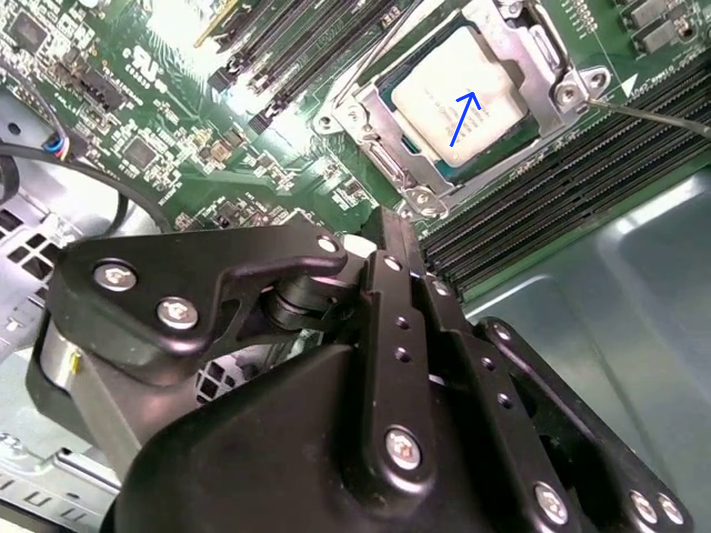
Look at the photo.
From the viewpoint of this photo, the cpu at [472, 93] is 169 mm away.
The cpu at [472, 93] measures 39 mm across.
